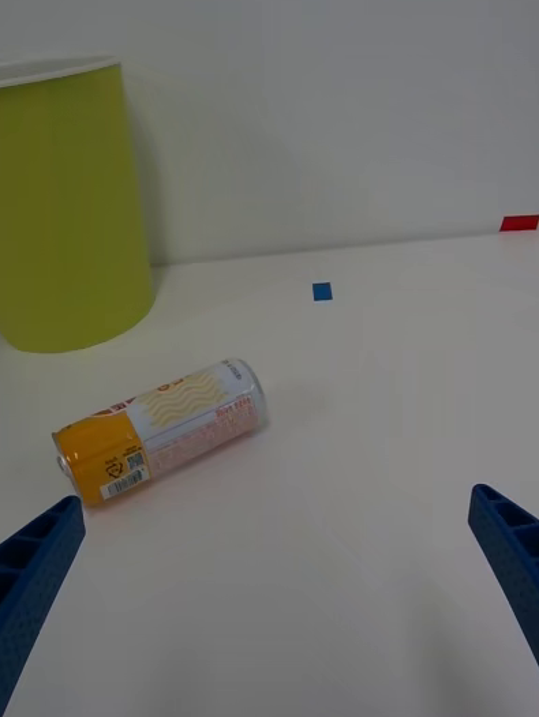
I'd like to know which is nearer the camera: the spot at <288, 270> or the spot at <197, 642>.
spot at <197, 642>
depth from camera for the spot at <315, 81>
In inches, please. Number only.
21.0
the spot at <251, 254> or the spot at <163, 19> nearer to camera
spot at <163, 19>
Give me the range from the camera to the spot at <198, 398>. In inches, please. Number only.
13.7
Depth estimate for the spot at <420, 66>, please. In inches, please. Number only.
20.9
Let me check the distance from the spot at <198, 398> to the spot at <163, 19>. In inches, please. Number only.
14.9
